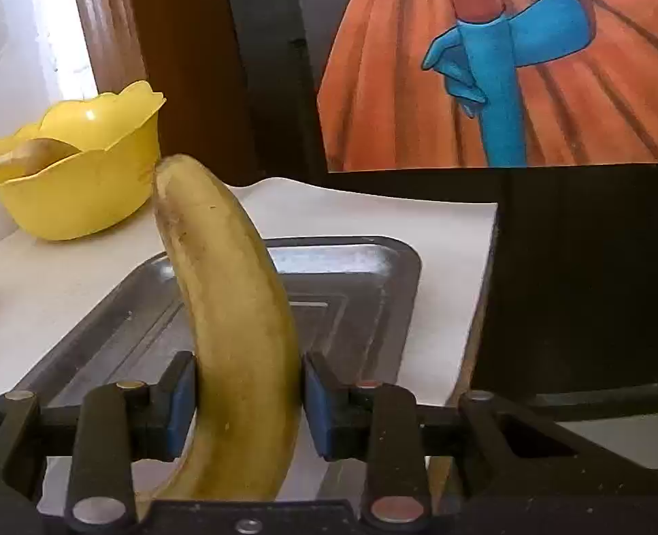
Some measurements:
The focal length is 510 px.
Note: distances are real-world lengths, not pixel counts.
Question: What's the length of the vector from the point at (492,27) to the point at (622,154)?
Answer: 28.4 centimetres

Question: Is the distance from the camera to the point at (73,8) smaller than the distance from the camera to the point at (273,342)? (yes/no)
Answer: no

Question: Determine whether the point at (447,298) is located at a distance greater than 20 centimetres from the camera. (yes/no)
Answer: yes

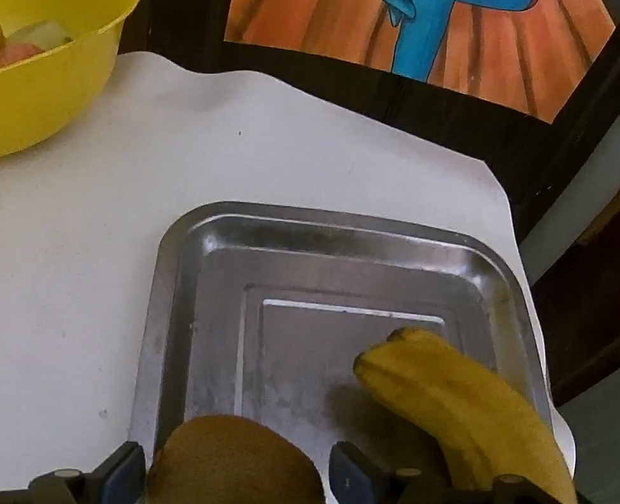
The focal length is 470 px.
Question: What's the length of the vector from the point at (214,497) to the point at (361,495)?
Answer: 4.3 centimetres

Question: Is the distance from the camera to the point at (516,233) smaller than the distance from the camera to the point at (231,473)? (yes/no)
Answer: no

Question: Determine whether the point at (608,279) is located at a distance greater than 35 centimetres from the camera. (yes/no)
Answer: yes

